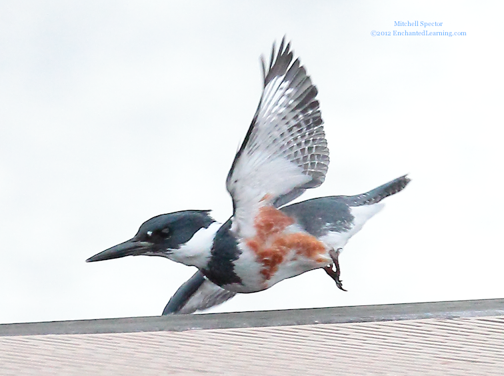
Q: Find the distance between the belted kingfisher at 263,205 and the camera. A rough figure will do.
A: 0.97 m.
